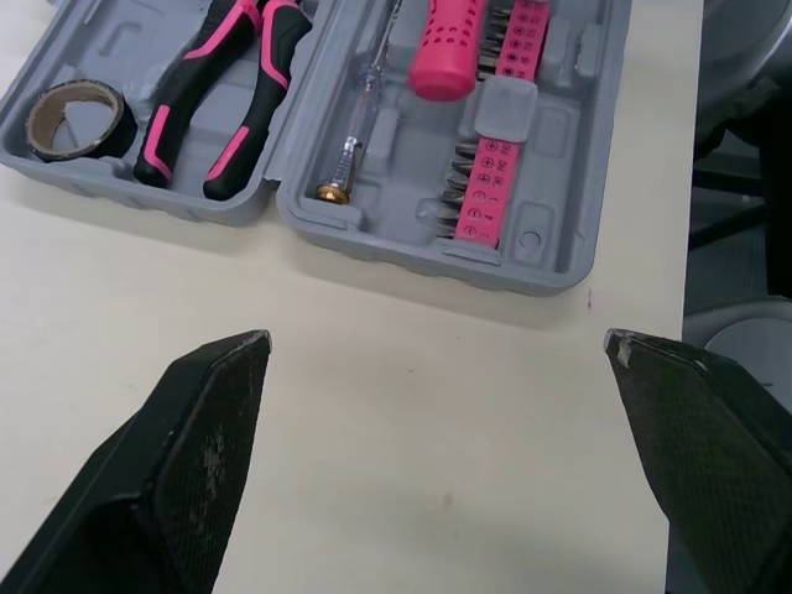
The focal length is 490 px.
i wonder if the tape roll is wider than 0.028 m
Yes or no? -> yes
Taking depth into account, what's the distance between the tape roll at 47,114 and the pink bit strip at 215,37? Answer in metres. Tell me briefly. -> It's about 0.078 m.
